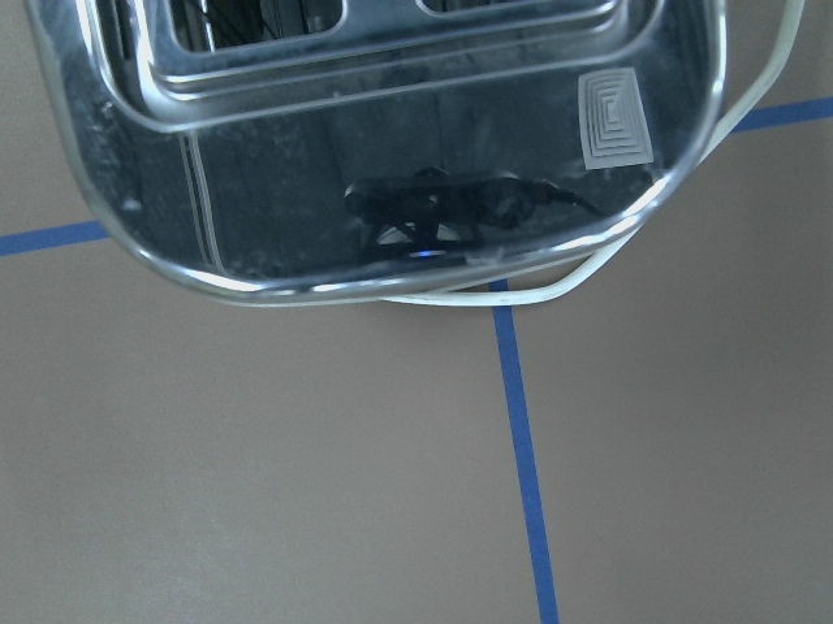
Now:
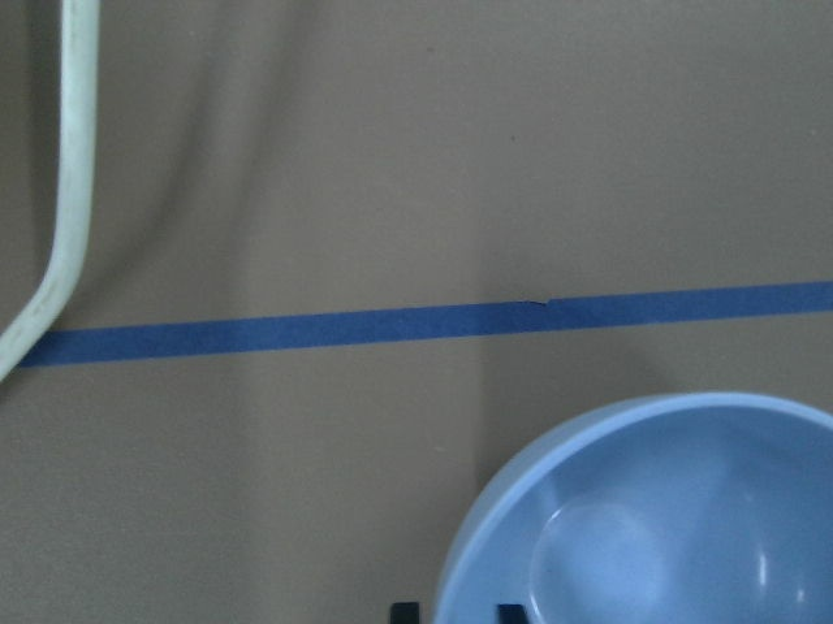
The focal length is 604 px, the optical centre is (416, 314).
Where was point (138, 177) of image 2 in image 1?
[759, 24]
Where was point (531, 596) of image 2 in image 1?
out of view
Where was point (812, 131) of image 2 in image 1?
out of view
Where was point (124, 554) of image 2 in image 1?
[757, 246]
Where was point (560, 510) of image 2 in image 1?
out of view
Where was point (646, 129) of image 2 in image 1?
out of view
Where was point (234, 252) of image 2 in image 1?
[813, 62]
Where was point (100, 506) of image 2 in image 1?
[744, 218]
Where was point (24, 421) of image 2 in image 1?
[701, 171]
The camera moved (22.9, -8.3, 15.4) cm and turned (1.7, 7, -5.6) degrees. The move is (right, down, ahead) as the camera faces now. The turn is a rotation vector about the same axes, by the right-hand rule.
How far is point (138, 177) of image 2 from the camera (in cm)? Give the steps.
Same point in image 1: (759, 24)
Lens distortion: small
Corrected for the turn = (759, 24) rotated by (-1.7, -7, 5.6) degrees = (687, 91)
Shift in x = 687 - 138 = 549 px
Pixels from centre = 687 - 416 = 271 px
Depth = (focal length · move right - pixels from centre · move ahead) / shift = (604 · 22.9 - 271 · 15.4) / 549 = (13831.6 - 4173.4) / 549 = 9658.2 / 549 = 17.6 cm
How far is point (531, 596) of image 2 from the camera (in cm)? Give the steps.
Same point in image 1: out of view, so can't triangulate
Depth ≈ 18.8 cm
